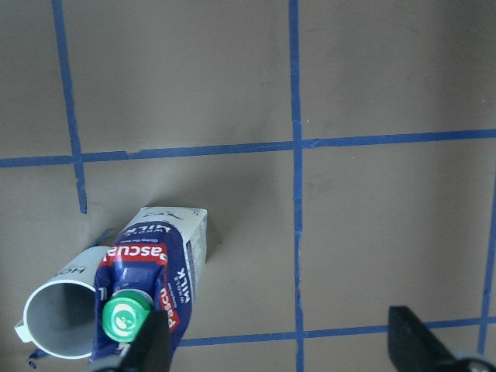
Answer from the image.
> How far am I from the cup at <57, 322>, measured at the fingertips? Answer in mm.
314mm
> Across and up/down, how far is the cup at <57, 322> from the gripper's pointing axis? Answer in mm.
213mm to the left, then 103mm down
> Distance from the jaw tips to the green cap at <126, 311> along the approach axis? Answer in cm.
7cm
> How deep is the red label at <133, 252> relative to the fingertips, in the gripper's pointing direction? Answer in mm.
93mm
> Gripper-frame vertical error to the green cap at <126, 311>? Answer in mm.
29mm down
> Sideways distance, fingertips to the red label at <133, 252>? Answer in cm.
9cm to the left
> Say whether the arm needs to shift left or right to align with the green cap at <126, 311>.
left
